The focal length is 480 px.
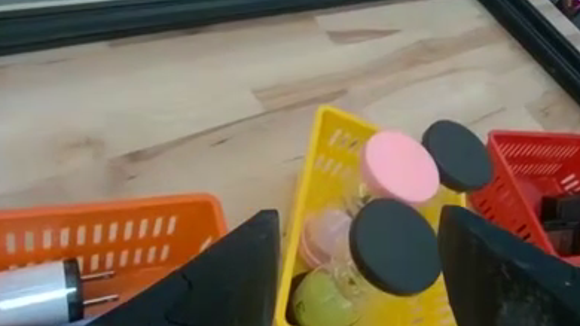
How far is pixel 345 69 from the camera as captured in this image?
441 millimetres

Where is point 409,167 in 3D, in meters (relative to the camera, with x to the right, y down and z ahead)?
(0.062, 0.002, 0.247)

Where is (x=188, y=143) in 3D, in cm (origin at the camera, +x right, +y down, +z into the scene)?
(-6.8, -1.3, 33.1)

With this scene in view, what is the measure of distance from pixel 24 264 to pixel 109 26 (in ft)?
0.608

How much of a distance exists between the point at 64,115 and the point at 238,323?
278 millimetres

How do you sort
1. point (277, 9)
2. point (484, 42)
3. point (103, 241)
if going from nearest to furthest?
1. point (103, 241)
2. point (277, 9)
3. point (484, 42)

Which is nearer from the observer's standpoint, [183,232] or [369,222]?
[369,222]

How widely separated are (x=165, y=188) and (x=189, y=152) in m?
0.033

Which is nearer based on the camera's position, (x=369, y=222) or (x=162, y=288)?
(x=162, y=288)

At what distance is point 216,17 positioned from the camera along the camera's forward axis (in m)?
0.404

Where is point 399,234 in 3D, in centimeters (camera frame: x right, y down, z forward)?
(5.1, 3.3, 22.1)

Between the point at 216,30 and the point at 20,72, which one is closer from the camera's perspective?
the point at 20,72

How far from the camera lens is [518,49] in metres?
0.596

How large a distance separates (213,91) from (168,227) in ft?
0.469

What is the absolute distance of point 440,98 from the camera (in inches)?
18.56

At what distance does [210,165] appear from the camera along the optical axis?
1.075 ft

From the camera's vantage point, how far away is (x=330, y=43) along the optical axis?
454 millimetres

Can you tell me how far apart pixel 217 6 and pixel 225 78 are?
6.7 centimetres

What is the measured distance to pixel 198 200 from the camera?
24.2 centimetres

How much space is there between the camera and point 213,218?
24.4 centimetres

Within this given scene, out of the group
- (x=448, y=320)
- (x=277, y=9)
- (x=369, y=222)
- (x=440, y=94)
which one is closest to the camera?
(x=369, y=222)

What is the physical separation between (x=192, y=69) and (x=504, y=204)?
0.261m

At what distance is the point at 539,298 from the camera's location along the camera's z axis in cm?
6.6
